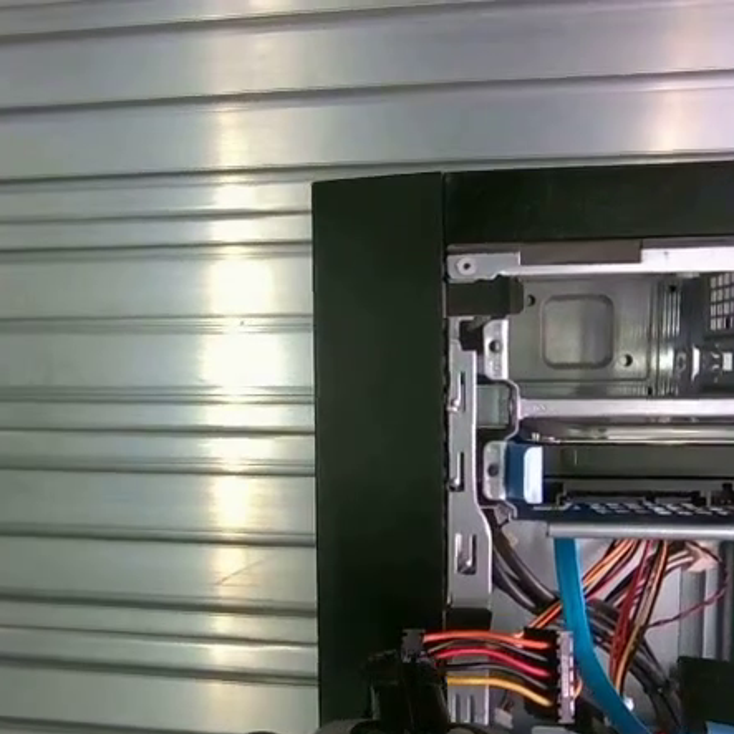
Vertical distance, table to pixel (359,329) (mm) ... 176
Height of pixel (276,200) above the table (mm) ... 0
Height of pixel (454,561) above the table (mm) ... 172
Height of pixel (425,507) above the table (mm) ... 177
